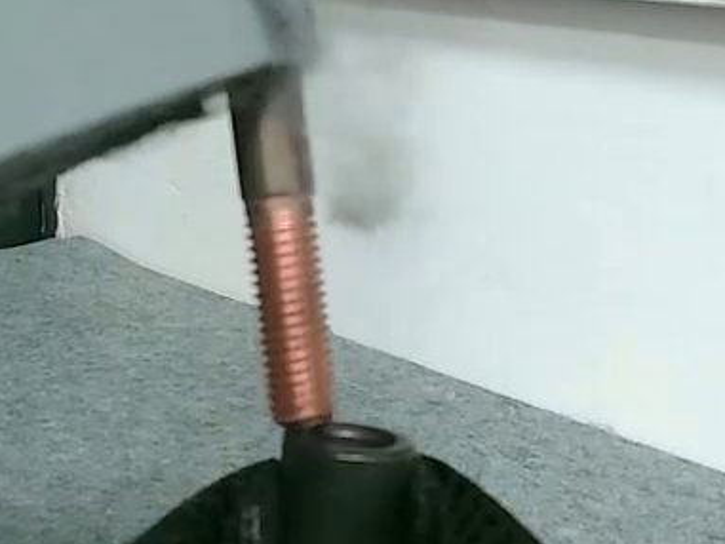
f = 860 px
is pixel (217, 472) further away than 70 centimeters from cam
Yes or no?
no
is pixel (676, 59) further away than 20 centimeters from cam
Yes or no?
yes
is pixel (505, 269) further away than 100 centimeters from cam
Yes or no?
no
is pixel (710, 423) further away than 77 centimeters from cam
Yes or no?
no
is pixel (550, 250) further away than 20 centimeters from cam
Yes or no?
yes
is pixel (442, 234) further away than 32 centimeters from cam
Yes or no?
yes
